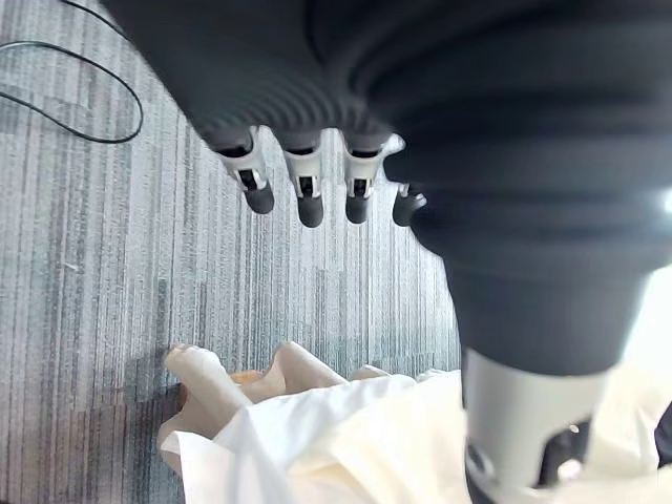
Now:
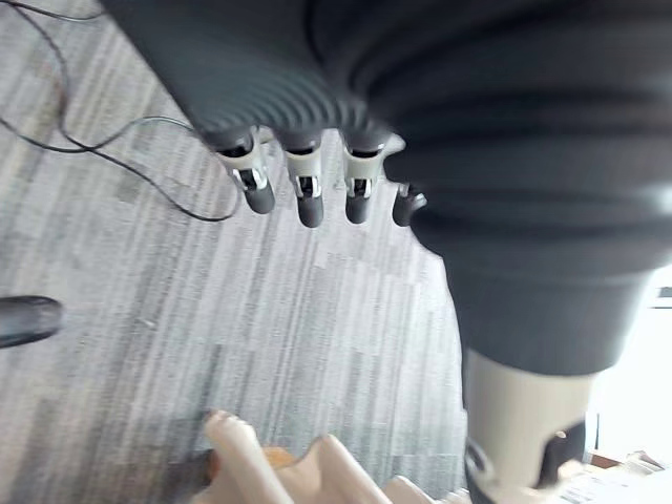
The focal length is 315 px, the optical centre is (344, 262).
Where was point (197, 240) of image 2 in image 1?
[105, 168]
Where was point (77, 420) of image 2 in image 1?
[18, 376]
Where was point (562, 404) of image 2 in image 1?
on the gripper
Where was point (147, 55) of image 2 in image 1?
on the gripper
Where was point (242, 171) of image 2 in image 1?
on the gripper
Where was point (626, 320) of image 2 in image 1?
on the gripper
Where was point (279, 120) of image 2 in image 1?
on the gripper
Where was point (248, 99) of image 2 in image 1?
on the gripper
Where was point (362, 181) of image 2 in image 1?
on the gripper
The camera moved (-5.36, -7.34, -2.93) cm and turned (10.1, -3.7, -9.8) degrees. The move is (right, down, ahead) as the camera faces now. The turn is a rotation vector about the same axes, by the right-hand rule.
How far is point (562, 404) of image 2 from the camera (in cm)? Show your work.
Match in image 1: it moves with the camera, so can't triangulate
Estimated depth ≈ 5.9 cm
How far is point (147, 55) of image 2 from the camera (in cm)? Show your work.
Match in image 1: it moves with the camera, so can't triangulate
Estimated depth ≈ 6.3 cm
